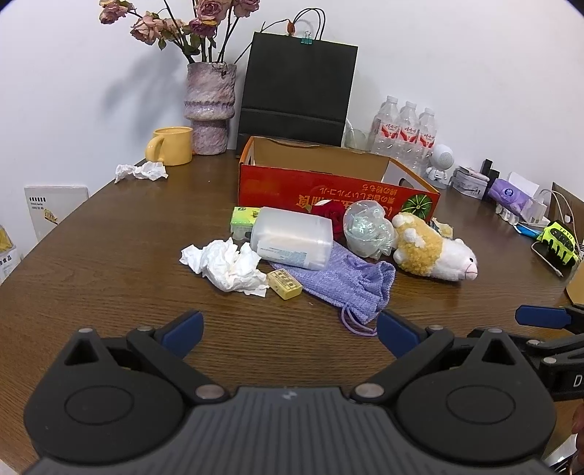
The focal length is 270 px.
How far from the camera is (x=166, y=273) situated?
0.870 ft

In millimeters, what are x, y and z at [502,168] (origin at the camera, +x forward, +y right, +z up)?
(767, 793, 289)

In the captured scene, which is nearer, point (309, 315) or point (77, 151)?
point (309, 315)

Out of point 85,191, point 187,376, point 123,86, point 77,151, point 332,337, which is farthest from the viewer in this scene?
point 85,191

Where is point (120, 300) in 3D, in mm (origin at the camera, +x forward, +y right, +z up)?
(220, -162, -53)

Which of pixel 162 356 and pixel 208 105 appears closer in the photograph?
pixel 162 356

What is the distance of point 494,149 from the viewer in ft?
2.399

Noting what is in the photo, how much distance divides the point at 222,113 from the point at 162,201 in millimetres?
310

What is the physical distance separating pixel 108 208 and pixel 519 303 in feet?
2.142

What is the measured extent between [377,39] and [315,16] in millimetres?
182

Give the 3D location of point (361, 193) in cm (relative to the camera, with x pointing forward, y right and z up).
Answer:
(39.5, 10.6, 7.8)

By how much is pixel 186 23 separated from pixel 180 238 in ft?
2.008

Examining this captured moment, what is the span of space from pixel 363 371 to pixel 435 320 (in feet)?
0.375

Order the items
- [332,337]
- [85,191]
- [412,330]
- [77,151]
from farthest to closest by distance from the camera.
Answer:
[85,191] → [77,151] → [332,337] → [412,330]

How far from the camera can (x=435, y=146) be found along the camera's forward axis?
2.318 feet

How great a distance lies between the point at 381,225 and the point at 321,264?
98mm

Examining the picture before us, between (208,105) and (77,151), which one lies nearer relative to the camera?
(208,105)

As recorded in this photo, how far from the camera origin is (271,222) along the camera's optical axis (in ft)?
0.941

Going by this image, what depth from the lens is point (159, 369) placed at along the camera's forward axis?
0.215ft

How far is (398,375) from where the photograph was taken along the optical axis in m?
0.066

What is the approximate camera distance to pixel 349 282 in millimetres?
257

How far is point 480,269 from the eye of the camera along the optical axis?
36.0cm

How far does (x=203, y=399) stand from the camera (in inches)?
2.19
